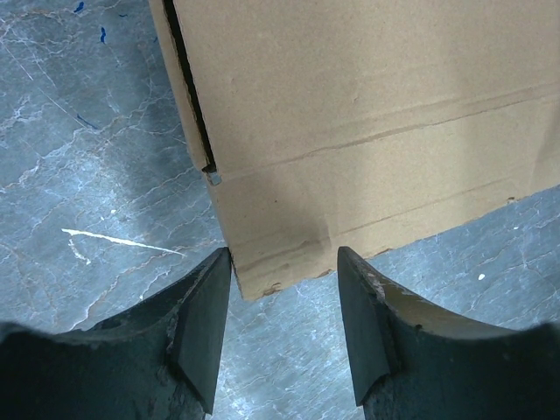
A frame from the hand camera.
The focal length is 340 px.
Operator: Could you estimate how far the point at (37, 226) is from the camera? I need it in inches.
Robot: 7.2 inches.
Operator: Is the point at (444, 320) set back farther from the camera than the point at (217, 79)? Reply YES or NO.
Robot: NO.
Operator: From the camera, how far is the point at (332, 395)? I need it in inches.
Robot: 12.4 inches.
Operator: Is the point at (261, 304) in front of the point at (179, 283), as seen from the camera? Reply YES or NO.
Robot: NO.
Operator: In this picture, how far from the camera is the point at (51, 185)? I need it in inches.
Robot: 7.0 inches.
